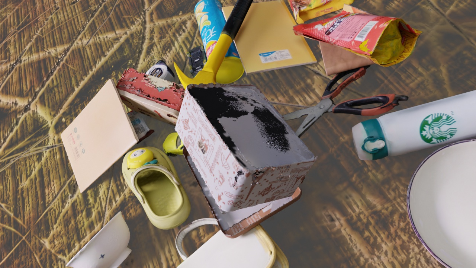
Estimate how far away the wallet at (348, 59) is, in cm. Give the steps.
Edges: (323, 62), (373, 62)
Actual size: about 9.3 cm
Apparent size = 373 - 323 = 50 px
Focal length: about 340 px
Distance from the camera = focal length * actual size / apparent size = 340 * 9.3 / 50 = 63.2 cm
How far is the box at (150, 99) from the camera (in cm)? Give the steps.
Edges: (116, 84), (181, 105)
Actual size: about 13.8 cm
Apparent size = sqrt((181 - 116)^2 + (105 - 84)^2) = 68 px
Distance from the camera = focal length * actual size / apparent size = 340 * 13.8 / 68 = 69.0 cm
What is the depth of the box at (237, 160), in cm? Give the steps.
Edges: (191, 85), (272, 215)
Actual size: about 23.0 cm
Apparent size = sqrt((272 - 191)^2 + (215 - 85)^2) = 153 px
Distance from the camera = focal length * actual size / apparent size = 340 * 23.0 / 153 = 51.1 cm
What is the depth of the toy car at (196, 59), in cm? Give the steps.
Edges: (190, 49), (194, 76)
Actual size: about 6.0 cm
Apparent size = sqrt((194 - 190)^2 + (76 - 49)^2) = 27 px
Distance from the camera = focal length * actual size / apparent size = 340 * 6.0 / 27 = 75.6 cm
